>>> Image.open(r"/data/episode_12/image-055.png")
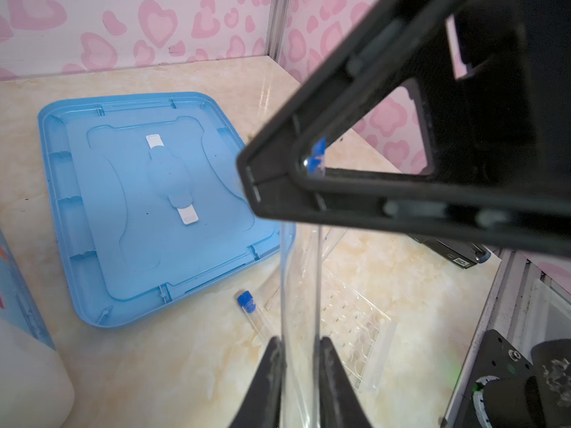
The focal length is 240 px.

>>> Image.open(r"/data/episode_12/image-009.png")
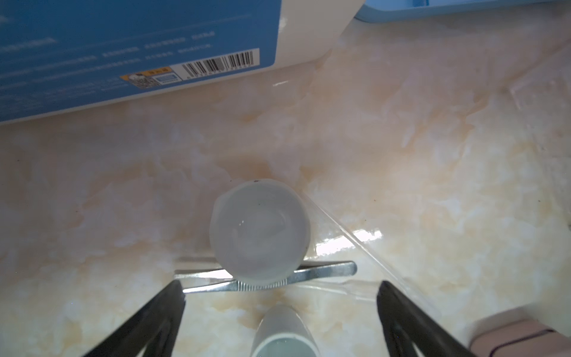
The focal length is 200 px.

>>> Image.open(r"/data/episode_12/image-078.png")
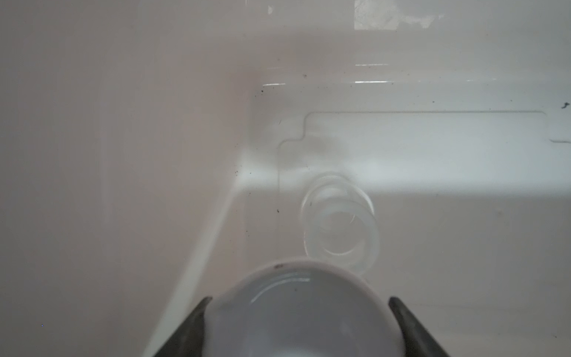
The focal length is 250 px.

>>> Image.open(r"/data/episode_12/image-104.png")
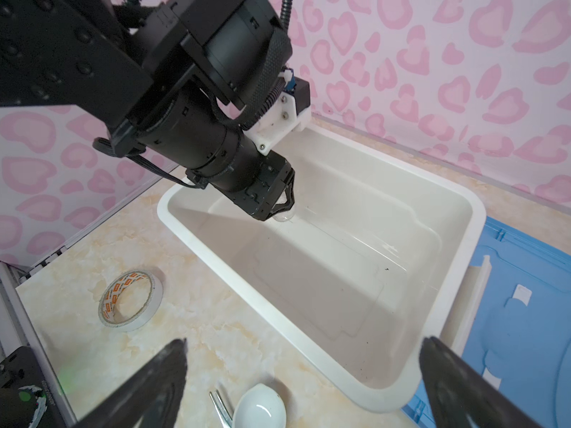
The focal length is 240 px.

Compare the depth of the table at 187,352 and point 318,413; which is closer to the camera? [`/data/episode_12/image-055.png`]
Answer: Point 318,413.
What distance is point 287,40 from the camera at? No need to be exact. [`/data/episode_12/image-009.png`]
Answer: 11 cm.
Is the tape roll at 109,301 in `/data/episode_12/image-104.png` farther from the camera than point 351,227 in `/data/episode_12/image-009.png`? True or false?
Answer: True.
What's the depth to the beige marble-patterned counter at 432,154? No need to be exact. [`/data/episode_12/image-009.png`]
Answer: 16 cm.
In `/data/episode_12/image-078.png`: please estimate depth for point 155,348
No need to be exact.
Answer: 22 cm.
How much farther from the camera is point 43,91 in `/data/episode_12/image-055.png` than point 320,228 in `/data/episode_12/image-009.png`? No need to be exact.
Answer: 23 cm.
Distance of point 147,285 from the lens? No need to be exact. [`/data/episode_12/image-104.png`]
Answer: 44 cm.
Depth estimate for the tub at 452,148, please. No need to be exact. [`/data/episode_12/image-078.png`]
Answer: 17 cm.
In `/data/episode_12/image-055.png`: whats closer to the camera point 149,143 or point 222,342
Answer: Point 222,342.
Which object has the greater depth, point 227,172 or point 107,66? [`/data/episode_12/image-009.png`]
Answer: Point 227,172.
